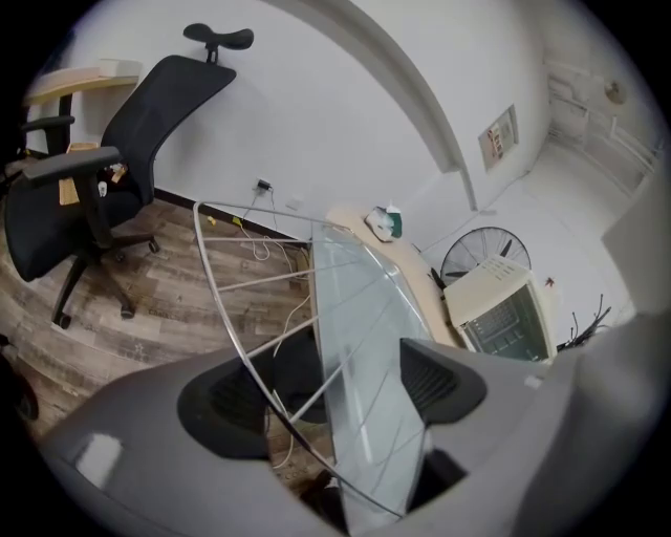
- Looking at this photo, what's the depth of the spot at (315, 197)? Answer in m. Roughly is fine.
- ~1.04 metres.
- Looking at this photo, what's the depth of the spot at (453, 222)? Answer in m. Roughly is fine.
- ~1.46 metres.
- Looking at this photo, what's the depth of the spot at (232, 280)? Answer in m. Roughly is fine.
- ~0.80 metres.
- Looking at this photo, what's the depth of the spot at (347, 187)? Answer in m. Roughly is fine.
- ~1.03 metres.
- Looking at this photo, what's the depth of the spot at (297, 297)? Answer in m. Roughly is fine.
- ~1.06 metres.
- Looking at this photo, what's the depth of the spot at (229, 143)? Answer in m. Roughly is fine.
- ~0.61 metres.
